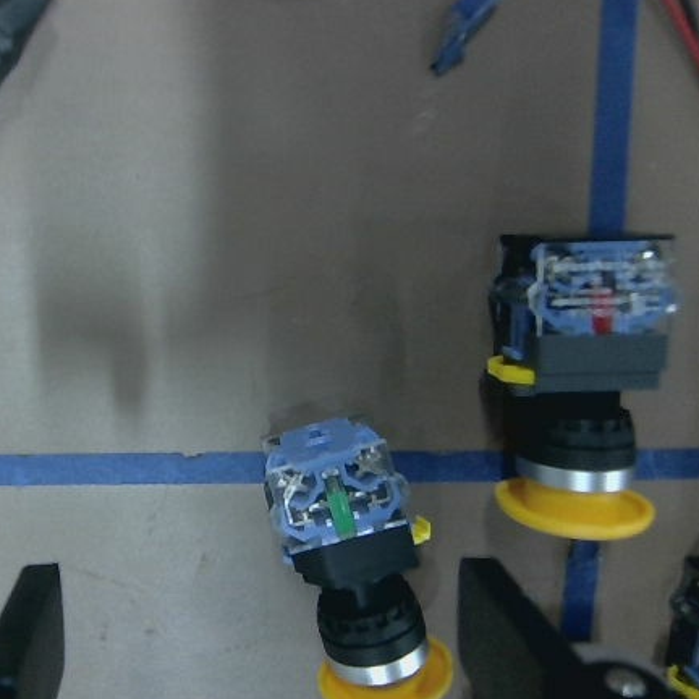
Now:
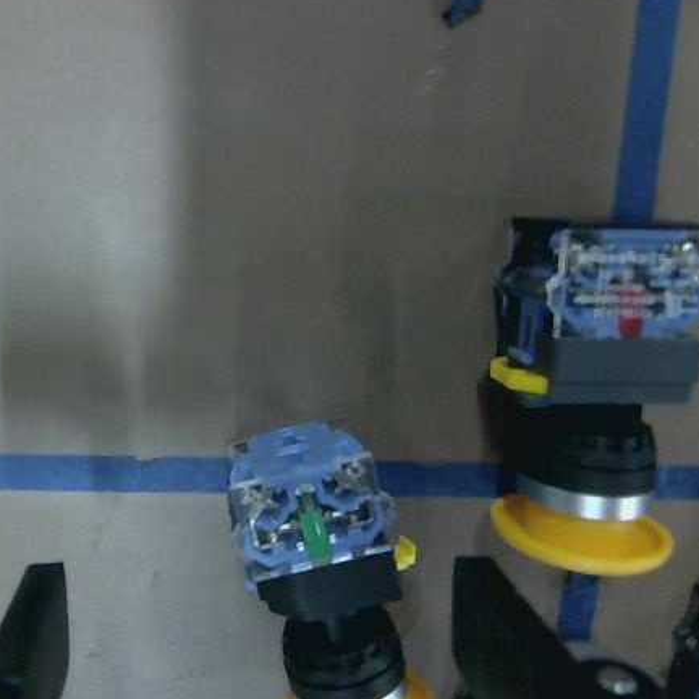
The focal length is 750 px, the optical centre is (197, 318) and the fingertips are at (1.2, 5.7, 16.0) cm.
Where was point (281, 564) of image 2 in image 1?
[313, 538]
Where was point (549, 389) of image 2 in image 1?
[535, 380]
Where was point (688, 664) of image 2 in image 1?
[684, 628]
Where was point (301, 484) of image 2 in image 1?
[327, 468]
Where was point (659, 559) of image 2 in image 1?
[642, 524]
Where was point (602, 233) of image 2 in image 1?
[573, 246]
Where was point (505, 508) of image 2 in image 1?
[508, 489]
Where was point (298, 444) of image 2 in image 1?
[323, 436]
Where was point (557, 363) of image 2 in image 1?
[541, 357]
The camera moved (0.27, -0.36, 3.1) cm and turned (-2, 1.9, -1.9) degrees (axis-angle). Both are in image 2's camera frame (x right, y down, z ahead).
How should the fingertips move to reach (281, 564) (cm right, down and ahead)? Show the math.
Same point in image 1: (313, 538)
Lens distortion: small
With the camera's turn undone = (313, 538) rotated by (2, -1.9, 1.9) degrees = (280, 512)
Parallax in y = 512 - 564 = -52 px
Pixels from centre = 512 - 318 = 194 px
Depth = (focal length * move down - pixels from centre * move ahead) / parallax = (750 * (-0.36) - 194 * 3.1) / (-52) = (-270 - 601.4) / (-52) = -871.4 / (-52) = 16.8 cm
Right of the camera = (x - centre x) * depth / focal length = (281 - 197) * 16.8 / 750 = 1.9 cm
Down from the camera = (y - centre y) * depth / focal length = (564 - 318) * 16.8 / 750 = 5.5 cm
Offset = (right, down, depth) - fingertips = (1.9, 5.5, 16.8) - (1.2, 5.7, 16.0) = (0.7, -0.2, 0.8) cm
Between the fingers? maybe
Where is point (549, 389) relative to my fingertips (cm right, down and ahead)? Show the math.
Same point in image 1: (535, 380)
Lens distortion: small
With the camera's turn undone = (535, 380) rotated by (2, -1.9, 1.9) degrees = (503, 364)
Parallax in x = 503 - 549 = -46 px
Pixels from centre = 503 - 197 = 306 px
Depth = (focal length * move right - pixels from centre * move ahead) / parallax = (750 * 0.27 - 306 * 3.1) / (-46) = (202.5 - 948.6) / (-46) = -746.1 / (-46) = 16.2 cm
Right of the camera = (x - centre x) * depth / focal length = (549 - 197) * 16.2 / 750 = 7.6 cm
Down from the camera = (y - centre y) * depth / focal length = (389 - 318) * 16.2 / 750 = 1.5 cm
Offset = (right, down, depth) - fingertips = (7.6, 1.5, 16.2) - (1.2, 5.7, 16.0) = (6.4, -4.2, 0.2) cm
Between the fingers? no
